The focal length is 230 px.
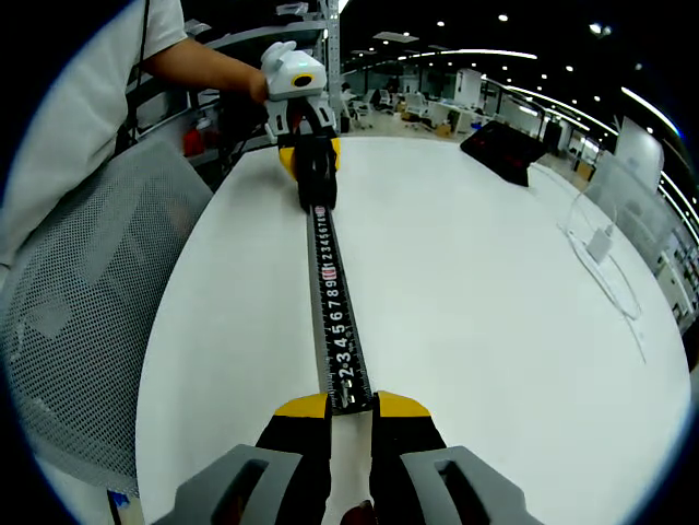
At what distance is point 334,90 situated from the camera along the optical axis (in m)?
0.738

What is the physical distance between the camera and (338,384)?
11.7 cm

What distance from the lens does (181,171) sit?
26.8cm

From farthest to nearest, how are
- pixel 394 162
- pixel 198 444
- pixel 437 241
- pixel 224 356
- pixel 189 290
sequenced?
1. pixel 394 162
2. pixel 437 241
3. pixel 189 290
4. pixel 224 356
5. pixel 198 444

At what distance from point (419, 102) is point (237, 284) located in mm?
5344

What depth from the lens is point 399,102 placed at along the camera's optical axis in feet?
13.157

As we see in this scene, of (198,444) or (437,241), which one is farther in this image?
(437,241)

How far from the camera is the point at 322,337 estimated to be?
0.146 meters

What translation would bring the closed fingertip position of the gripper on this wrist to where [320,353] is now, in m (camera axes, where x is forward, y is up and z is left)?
(0.022, 0.012, 0.026)

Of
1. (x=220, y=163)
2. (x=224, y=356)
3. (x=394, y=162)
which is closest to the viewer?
(x=224, y=356)

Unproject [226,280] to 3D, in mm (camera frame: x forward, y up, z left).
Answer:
(190, -2, 116)

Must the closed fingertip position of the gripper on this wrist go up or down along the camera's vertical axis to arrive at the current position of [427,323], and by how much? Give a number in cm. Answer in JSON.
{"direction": "up", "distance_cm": 2.8}

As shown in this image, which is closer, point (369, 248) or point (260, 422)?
point (260, 422)

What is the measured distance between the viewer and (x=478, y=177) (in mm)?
368

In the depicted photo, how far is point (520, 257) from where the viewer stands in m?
0.218

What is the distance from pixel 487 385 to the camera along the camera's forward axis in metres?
0.129

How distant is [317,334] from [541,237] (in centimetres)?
32.6

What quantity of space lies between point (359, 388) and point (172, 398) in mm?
139

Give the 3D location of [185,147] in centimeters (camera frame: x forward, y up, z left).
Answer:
(86.8, 72.4, 92.6)

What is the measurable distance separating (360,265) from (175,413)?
19.7cm

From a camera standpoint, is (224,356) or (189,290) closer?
(224,356)

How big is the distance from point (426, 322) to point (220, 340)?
0.515 ft

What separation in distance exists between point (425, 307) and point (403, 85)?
20.001ft

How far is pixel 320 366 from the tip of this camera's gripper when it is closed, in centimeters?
3.0

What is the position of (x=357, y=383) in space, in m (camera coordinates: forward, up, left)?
(0.117, -0.057, -0.002)

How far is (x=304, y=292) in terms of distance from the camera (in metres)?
0.183

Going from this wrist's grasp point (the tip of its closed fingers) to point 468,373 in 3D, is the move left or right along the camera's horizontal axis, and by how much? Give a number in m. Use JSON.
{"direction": "right", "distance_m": 0.075}
